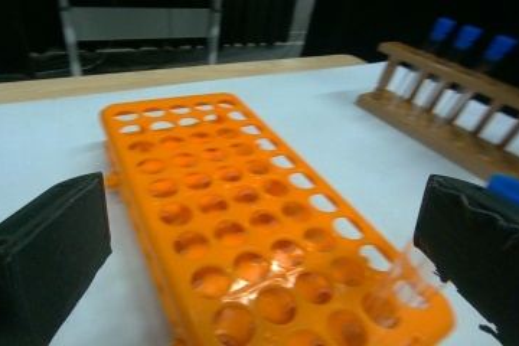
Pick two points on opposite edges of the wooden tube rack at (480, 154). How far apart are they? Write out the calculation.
Actual span ≈ 9.1 cm
Edges: (442, 154), (475, 72)
Apparent span = √((475 − 442)² + (154 − 72)²) = 88 px
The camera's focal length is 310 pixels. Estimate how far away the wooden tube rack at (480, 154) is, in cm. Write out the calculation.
Depth = focal length × actual span ÷ apparent span = 310 × 9.1 ÷ 88 = 32.1 cm
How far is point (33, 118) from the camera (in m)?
0.309
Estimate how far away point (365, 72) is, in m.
0.550
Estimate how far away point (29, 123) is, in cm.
30.3
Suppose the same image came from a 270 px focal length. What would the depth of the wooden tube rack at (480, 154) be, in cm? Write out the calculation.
Depth = focal length × actual span ÷ apparent span = 270 × 9.1 ÷ 88 = 27.9 cm
